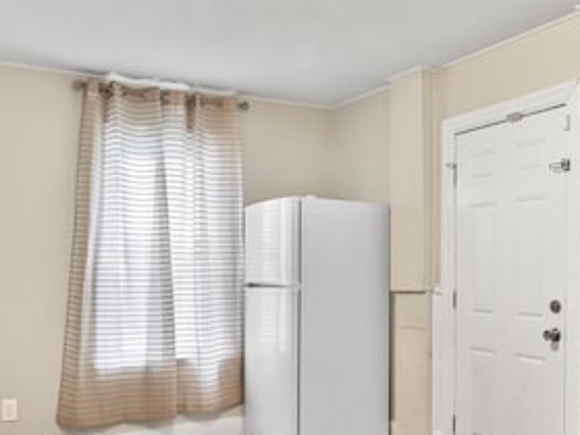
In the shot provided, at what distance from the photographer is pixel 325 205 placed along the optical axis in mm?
4068

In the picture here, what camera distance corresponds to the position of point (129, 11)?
3.20 metres

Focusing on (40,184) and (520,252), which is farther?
(40,184)

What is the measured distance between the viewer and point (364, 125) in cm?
467

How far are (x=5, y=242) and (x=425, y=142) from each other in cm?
263

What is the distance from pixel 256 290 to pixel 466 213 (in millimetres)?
1528

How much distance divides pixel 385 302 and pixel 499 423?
1122mm

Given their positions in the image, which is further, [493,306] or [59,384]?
[59,384]

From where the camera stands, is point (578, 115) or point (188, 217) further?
point (188, 217)

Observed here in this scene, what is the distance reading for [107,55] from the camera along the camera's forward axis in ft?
12.8

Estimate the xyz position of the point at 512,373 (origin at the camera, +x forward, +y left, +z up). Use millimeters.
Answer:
(3335, -1218, -851)

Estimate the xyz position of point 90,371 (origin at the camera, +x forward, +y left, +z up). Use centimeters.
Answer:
(412, 123, -97)

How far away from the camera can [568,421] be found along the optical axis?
2966 millimetres

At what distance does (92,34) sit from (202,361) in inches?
85.8

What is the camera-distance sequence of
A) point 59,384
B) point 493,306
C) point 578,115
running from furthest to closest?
point 59,384, point 493,306, point 578,115

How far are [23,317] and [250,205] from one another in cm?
164

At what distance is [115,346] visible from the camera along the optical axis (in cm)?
419

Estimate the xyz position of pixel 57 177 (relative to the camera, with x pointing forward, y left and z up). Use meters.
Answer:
(4.23, 1.44, 0.24)

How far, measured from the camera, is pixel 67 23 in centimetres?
341

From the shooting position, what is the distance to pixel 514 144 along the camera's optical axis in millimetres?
3369

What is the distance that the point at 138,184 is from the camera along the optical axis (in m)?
4.31

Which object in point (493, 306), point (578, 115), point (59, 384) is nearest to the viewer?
point (578, 115)

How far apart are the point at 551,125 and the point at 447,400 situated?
5.70ft
